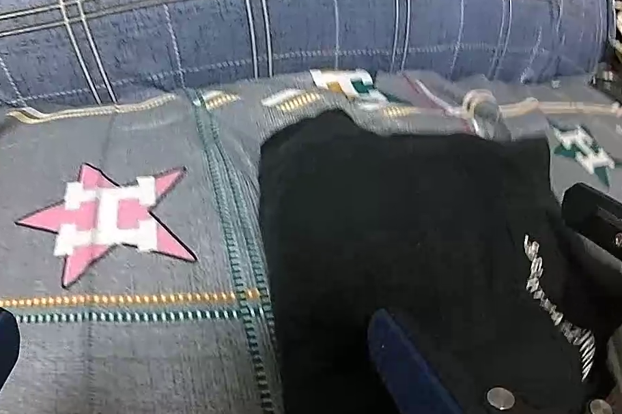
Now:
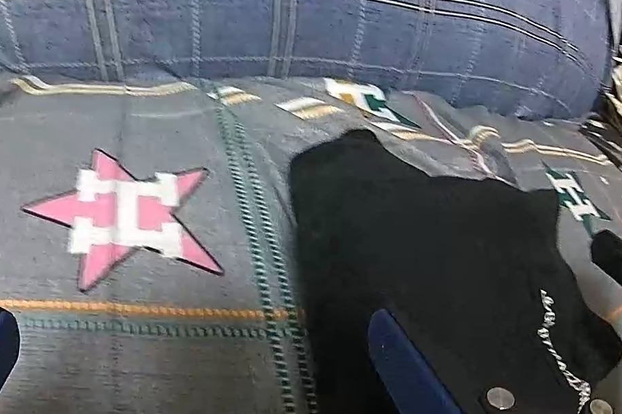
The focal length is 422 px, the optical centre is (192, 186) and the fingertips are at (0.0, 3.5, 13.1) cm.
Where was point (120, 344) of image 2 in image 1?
[96, 332]
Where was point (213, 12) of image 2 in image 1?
[187, 24]
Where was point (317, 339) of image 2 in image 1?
[288, 315]
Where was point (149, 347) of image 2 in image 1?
[123, 333]
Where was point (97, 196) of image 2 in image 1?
[82, 203]
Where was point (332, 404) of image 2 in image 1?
[300, 377]
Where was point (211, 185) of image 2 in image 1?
[188, 182]
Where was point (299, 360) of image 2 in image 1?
[271, 338]
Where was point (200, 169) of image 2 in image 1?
[178, 169]
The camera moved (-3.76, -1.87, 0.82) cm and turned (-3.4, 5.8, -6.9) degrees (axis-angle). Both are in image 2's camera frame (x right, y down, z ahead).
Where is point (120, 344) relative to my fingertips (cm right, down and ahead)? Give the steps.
Match in image 1: (96, 332)
Lens distortion: small
Without the rotation = (96, 332) rotated by (3.4, -5.8, 6.9) degrees = (36, 293)
Disparity in x = 36 − 120 = -84 px
Pixels from centre = 36 − 192 = -156 px
Depth = (focal length × move right − pixels from centre × move ahead) ÷ disparity = (422 × (-3.76) − (-156) × 0.82) ÷ (-84) = (-1586.72 − (-127.92)) ÷ (-84) = -1458.8 ÷ (-84) = 17.4 cm
Right of the camera ≈ -3.2 cm
Down from the camera ≈ 6.9 cm
From the fingertips = (right, down, depth) − fingertips = (-3.2, 6.9, 17.4) − (0.0, 3.5, 13.1) = (-3.2, 3.4, 4.3) cm
Between the fingers? no
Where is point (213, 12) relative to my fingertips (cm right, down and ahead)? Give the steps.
Match in image 1: (187, 24)
Lens distortion: small
Without the rotation = (187, 24) rotated by (3.4, -5.8, 6.9) degrees = (165, -8)
Disparity in x = 165 − 213 = -48 px
Pixels from centre = 165 − 192 = -27 px
Depth = (focal length × move right − pixels from centre × move ahead) ÷ disparity = (422 × (-3.76) − (-27) × 0.82) ÷ (-48) = (-1586.72 − (-22.14)) ÷ (-48) = -1564.58 ÷ (-48) = 32.6 cm
Right of the camera ≈ 1.7 cm
Down from the camera ≈ -14.4 cm
From the fingertips = (right, down, depth) − fingertips = (1.7, -14.4, 32.6) − (0.0, 3.5, 13.1) = (1.7, -17.9, 19.5) cm
Between the fingers? no
